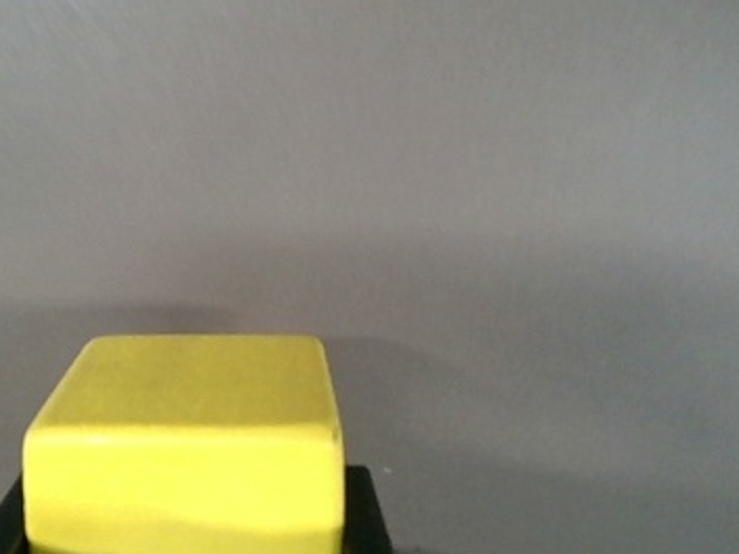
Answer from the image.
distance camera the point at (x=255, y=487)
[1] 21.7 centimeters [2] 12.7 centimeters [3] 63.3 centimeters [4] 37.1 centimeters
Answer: 2
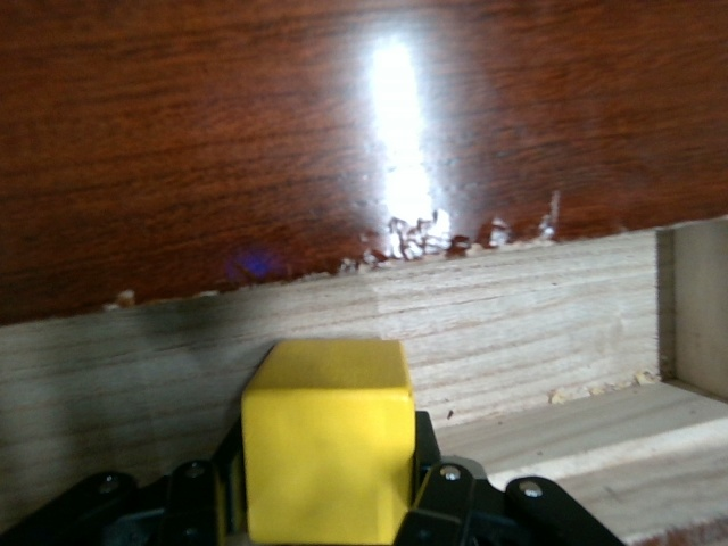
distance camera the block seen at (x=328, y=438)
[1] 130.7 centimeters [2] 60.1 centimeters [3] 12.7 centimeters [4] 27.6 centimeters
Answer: 3
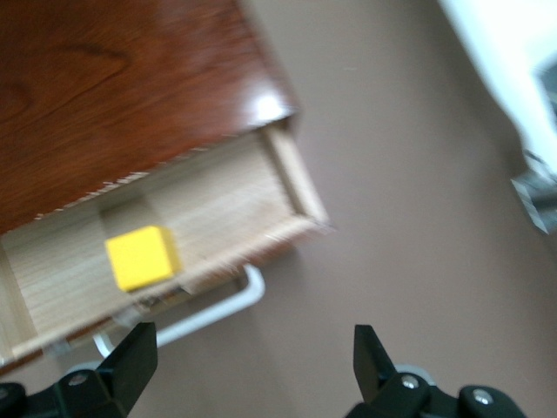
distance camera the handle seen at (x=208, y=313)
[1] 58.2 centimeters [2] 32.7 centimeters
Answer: 2
